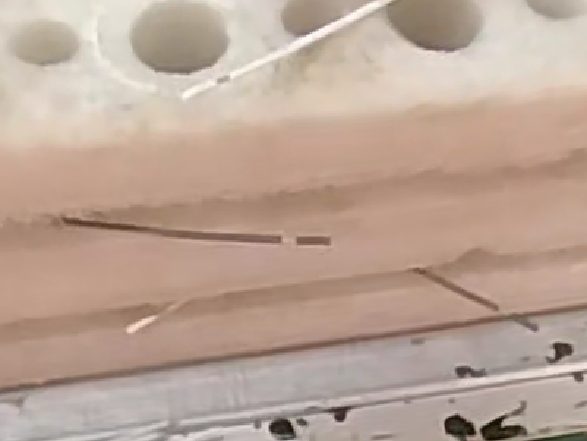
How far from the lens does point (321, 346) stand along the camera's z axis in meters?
0.370

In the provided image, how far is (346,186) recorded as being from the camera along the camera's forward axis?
295mm

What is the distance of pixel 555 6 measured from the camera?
287 millimetres

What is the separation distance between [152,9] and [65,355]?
0.122 m

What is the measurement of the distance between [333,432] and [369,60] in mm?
139

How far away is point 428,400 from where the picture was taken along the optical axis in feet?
1.182

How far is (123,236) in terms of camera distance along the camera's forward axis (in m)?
0.301

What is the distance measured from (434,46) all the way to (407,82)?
1.7 centimetres

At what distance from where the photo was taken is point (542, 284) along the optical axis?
363mm

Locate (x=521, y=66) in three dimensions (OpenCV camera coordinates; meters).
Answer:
(0.060, -0.041, 0.273)

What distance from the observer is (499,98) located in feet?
0.891

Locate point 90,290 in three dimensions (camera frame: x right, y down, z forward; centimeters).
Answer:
(-6.0, 2.1, 31.9)

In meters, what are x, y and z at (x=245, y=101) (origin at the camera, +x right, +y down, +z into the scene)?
(-0.012, -0.029, 0.260)

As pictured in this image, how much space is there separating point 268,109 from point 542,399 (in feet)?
0.529

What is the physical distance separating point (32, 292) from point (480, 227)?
0.446ft

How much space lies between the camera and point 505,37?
0.280 m

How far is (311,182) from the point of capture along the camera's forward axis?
0.286 m

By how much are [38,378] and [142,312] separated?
0.147 ft
